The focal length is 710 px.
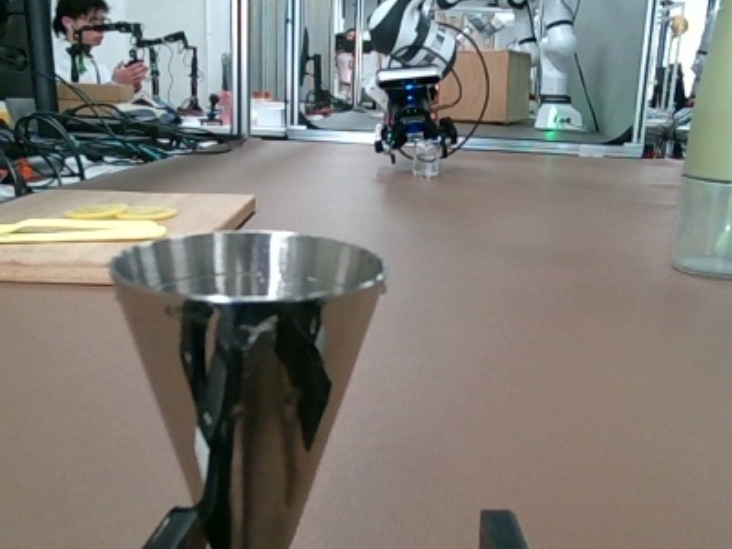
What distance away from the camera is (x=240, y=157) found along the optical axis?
1.41m

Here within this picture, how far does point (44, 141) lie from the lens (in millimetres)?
1203

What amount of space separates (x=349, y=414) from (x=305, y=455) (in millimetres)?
213

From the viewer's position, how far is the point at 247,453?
0.11 meters

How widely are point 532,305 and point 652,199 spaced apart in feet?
2.14

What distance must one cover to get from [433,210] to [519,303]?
15.54 inches

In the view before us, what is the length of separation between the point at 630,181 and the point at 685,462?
3.480ft

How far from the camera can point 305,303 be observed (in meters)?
0.10

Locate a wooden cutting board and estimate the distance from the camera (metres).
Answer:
(37, 243), 0.560 metres

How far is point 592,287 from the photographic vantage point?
550 mm

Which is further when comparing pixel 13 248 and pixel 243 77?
pixel 243 77

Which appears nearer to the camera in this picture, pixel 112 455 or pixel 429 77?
pixel 112 455

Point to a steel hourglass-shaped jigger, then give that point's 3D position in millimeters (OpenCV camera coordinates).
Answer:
[249,356], at (-16, 11, 97)

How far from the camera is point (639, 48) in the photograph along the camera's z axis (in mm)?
2376

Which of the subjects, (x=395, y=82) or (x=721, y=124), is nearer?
(x=721, y=124)

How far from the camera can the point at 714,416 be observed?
0.33m

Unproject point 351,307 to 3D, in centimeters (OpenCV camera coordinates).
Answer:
(-0.2, 0.5, 10.2)

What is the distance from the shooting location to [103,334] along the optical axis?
412 mm

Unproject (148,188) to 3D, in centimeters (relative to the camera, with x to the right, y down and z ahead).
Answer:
(-29.1, -11.5, 95.9)
